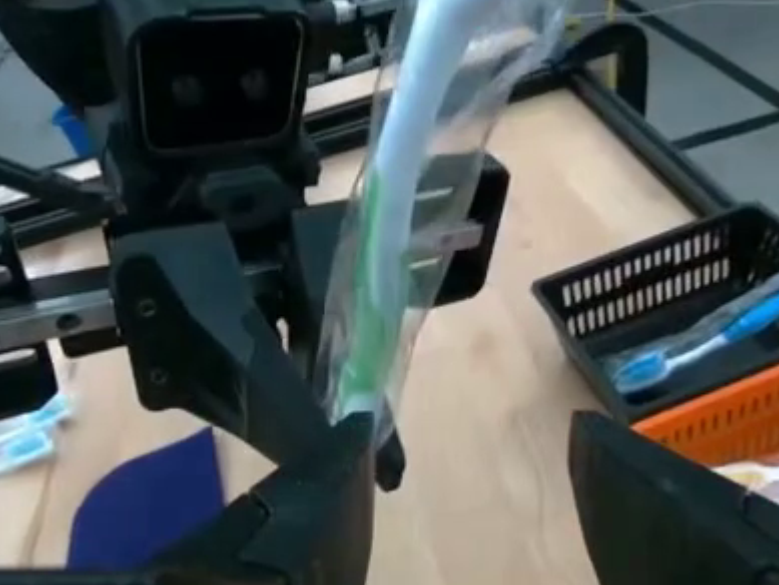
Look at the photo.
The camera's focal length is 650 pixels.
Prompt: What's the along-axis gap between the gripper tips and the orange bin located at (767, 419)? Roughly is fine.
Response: Approximately 18 centimetres.

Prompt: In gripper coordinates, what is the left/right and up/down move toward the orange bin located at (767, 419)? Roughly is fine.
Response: You'd move 16 centimetres right and 10 centimetres down.

